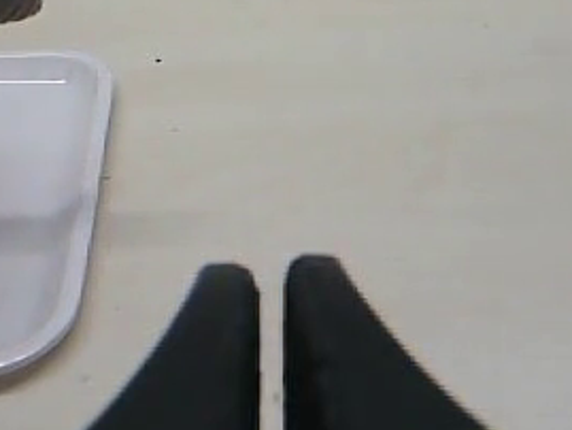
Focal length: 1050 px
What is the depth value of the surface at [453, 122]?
About 459mm.
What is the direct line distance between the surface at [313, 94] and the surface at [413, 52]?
Just about 61mm.
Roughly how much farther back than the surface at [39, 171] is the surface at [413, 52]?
The surface at [413, 52] is farther by 72mm.
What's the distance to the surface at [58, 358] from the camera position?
The camera is 355mm from the surface at [58, 358].
